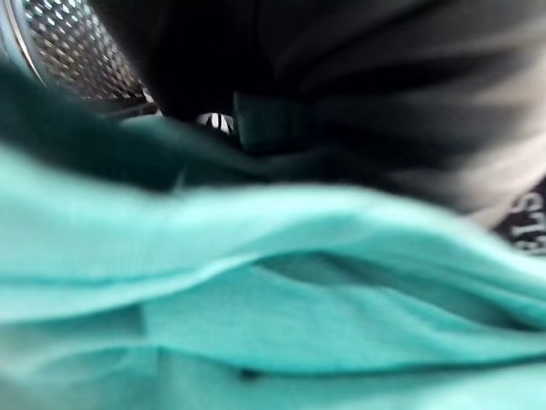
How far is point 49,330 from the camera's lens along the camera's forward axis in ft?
0.22

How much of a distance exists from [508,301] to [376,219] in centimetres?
4.3

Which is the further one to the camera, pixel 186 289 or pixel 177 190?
pixel 177 190

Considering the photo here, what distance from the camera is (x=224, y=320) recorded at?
7.0 centimetres

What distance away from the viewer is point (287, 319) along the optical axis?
70mm

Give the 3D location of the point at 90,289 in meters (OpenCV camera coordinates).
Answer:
(-0.048, 0.017, 0.067)

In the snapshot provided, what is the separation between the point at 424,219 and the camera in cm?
7.2

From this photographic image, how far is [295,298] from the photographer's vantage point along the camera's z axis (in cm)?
7.2

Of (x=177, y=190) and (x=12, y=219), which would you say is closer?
(x=12, y=219)

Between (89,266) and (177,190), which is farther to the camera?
(177,190)

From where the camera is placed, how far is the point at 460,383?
68mm

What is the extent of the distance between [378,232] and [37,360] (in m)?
0.09

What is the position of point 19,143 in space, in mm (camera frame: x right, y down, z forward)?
(-73, -22, 74)

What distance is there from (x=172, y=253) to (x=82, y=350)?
0.109ft

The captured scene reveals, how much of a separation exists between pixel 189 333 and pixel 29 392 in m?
0.04

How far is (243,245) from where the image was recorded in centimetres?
7.2

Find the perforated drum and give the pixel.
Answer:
(75,50)

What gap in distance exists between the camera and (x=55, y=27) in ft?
0.99
